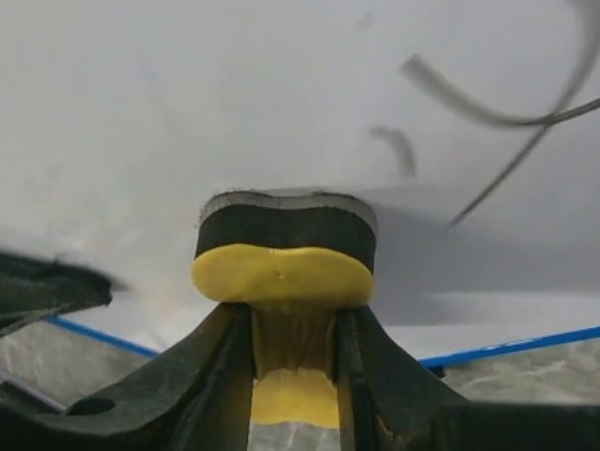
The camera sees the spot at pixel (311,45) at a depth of 3.5 inches.
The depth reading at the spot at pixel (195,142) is 4.4 inches.
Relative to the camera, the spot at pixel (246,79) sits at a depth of 3.8 inches.
